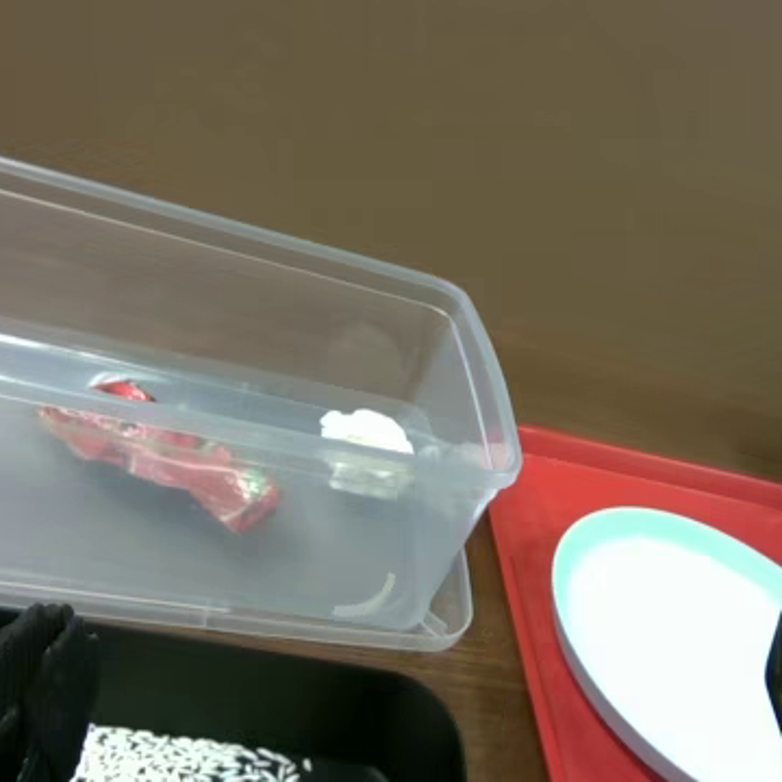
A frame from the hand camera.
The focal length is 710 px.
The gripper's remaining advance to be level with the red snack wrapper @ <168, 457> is 129 millimeters.
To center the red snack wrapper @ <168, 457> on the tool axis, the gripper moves 88 millimeters to the left and 50 millimeters down.
